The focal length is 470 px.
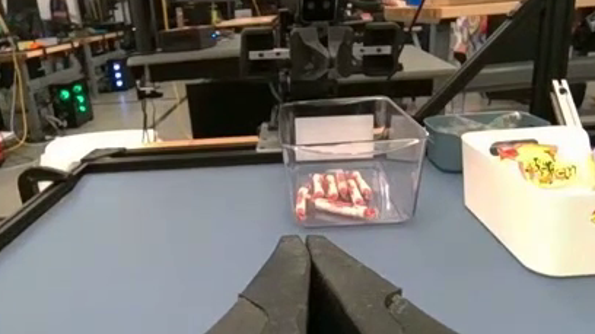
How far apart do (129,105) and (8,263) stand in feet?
15.43

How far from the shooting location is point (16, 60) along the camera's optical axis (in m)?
4.05

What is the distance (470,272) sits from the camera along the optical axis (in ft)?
1.43

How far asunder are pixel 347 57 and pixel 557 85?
0.35 metres

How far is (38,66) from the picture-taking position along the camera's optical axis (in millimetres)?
4600

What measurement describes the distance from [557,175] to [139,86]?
1.00 m

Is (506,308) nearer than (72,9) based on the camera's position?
Yes

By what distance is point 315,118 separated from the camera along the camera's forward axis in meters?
0.71

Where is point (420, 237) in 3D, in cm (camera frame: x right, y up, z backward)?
(12.7, -7.3, -50.1)

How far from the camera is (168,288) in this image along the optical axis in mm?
430

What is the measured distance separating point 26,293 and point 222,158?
1.263ft

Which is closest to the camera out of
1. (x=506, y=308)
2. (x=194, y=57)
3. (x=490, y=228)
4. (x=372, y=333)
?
(x=372, y=333)

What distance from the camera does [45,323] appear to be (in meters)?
0.39

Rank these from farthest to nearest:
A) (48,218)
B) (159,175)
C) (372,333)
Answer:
1. (159,175)
2. (48,218)
3. (372,333)

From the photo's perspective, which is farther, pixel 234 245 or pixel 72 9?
pixel 72 9

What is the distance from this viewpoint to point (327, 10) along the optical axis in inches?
22.87

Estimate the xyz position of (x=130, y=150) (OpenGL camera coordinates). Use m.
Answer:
(-0.296, 0.028, -0.817)

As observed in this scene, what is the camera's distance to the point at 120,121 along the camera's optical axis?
4.34 metres

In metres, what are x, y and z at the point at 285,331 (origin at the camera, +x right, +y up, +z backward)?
(-0.002, -0.022, -0.063)

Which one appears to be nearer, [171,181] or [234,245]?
[234,245]

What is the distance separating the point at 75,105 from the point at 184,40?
3976 mm

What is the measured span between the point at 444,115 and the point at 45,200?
0.59m

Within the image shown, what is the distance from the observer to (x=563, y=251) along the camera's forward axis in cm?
40.6
